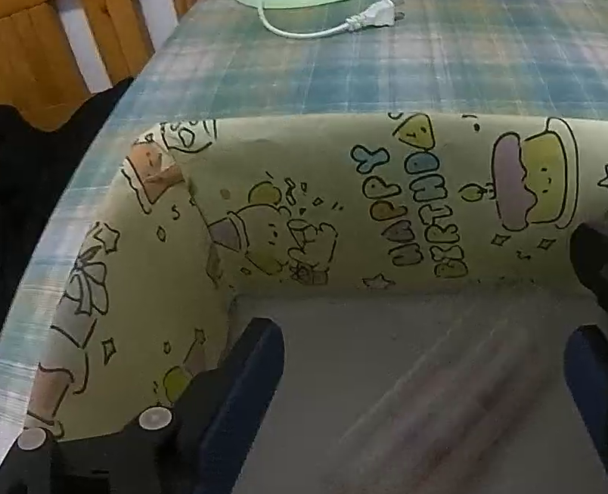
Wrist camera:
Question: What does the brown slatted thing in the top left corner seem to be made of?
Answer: It seems to be made of wood.

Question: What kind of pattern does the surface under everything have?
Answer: The surface has a plaid pattern in blue, green and pale tones.

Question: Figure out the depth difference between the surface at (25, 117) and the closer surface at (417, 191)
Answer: 608 mm

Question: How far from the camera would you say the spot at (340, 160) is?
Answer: 142 mm

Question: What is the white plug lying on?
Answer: The white plug is lying on the plaid cloth that covers the table.

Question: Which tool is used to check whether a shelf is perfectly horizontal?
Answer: A spirit level

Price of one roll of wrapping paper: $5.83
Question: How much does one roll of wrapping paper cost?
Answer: $5.83

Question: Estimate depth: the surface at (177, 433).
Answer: 75 mm

